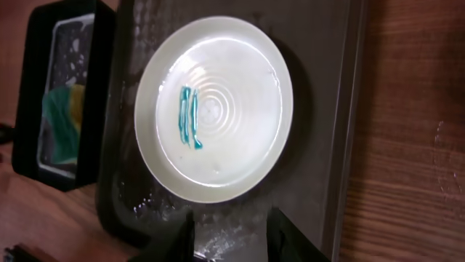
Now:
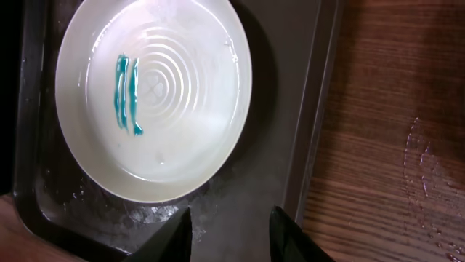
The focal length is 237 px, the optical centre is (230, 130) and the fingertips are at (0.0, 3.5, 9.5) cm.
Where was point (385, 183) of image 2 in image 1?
[418, 180]
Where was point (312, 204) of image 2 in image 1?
[351, 201]
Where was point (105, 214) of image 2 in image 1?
[169, 216]
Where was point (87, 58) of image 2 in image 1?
[158, 90]
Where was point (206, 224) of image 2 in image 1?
[257, 226]
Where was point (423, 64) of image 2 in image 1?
[440, 75]
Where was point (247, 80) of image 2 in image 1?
[288, 98]
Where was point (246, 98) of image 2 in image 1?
[289, 113]
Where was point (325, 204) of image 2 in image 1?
[363, 201]
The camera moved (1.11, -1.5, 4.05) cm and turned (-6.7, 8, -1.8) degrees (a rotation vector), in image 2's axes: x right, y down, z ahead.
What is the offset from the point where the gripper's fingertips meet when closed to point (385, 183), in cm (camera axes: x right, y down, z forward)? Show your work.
In image 1: (418, 180)
Lens distortion: small
Corrected for the turn = (418, 180) rotated by (6.7, -8, 1.8) degrees = (366, 153)
Parallax in y = 153 - 183 = -30 px
Pixels from centre = 153 - 130 = 23 px
Depth = (focal length * move down - pixels from centre * move ahead) / parallax = (237 * (-1.5) - 23 * 4.05) / (-30) = (-355.5 - 93.15) / (-30) = -448.65 / (-30) = 15.0 cm
Right of the camera ≈ 10.0 cm
Down from the camera ≈ 3.4 cm
From the fingertips = (right, down, depth) - fingertips = (10.0, 3.4, 15.0) - (0.0, 3.5, 9.5) = (10.0, -0.1, 5.5) cm
Between the fingers? no
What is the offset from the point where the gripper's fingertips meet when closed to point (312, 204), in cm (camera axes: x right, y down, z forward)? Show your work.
In image 1: (351, 201)
Lens distortion: small
Corrected for the turn = (351, 201) rotated by (6.7, -8, 1.8) degrees = (308, 171)
Parallax in y = 171 - 204 = -33 px
Pixels from centre = 171 - 130 = 41 px
Depth = (focal length * move down - pixels from centre * move ahead) / parallax = (237 * (-1.5) - 41 * 4.05) / (-33) = (-355.5 - 166.05) / (-33) = -521.55 / (-33) = 15.8 cm
Right of the camera = (x - centre x) * depth / focal length = (312 - 230) * 15.8 / 237 = 5.5 cm
Down from the camera = (y - centre y) * depth / focal length = (204 - 130) * 15.8 / 237 = 4.9 cm
From the fingertips = (right, down, depth) - fingertips = (5.5, 4.9, 15.8) - (0.0, 3.5, 9.5) = (5.5, 1.4, 6.3) cm
Between the fingers? no
